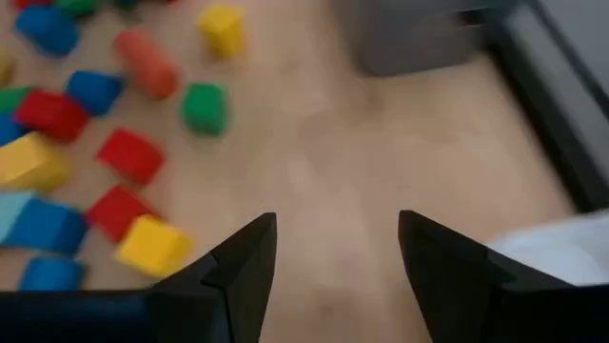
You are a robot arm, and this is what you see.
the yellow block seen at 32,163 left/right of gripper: Left.
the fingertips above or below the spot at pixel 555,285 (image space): Above.
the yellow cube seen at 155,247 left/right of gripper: Left.
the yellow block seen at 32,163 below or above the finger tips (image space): Above.
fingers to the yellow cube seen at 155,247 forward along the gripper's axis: 6.7 centimeters.
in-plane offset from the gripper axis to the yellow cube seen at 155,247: Left 10.5 centimeters, then down 5.5 centimeters.
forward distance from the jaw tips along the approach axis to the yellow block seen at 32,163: 10.5 centimeters.
